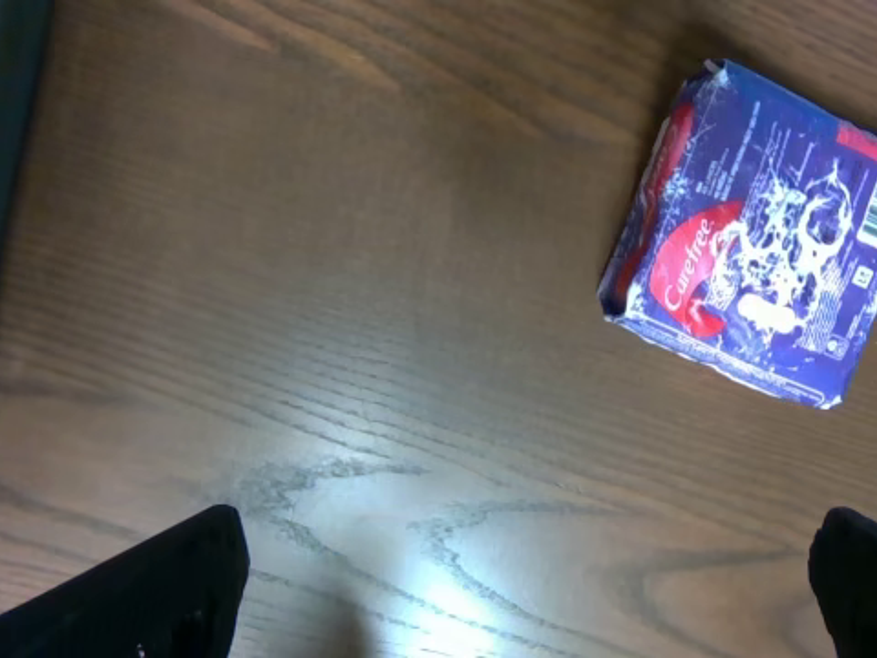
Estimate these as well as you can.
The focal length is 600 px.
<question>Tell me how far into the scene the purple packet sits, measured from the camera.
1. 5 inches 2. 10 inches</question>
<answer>2</answer>
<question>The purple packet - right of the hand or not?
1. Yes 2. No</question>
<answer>1</answer>
